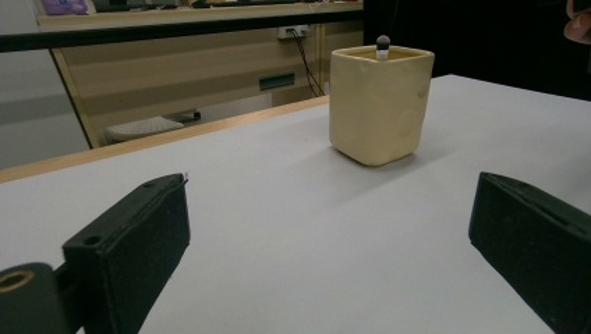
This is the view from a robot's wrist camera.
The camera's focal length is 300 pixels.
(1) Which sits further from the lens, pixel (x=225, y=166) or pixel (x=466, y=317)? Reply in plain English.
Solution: The more distant is pixel (x=225, y=166).
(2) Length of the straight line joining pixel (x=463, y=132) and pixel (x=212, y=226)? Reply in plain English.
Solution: Roughly 33.4 centimeters in a straight line.
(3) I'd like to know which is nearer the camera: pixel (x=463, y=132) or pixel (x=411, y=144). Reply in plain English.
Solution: Looks like pixel (x=411, y=144).
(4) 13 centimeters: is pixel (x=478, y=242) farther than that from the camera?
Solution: no
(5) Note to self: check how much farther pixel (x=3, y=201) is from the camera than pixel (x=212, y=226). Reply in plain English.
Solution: Looks like 3.8 centimeters.
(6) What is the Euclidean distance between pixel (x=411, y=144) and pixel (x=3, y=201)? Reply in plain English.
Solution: About 40.9 centimeters apart.
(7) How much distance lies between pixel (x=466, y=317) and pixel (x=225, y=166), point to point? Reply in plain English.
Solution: My estimate is 25.4 centimeters.
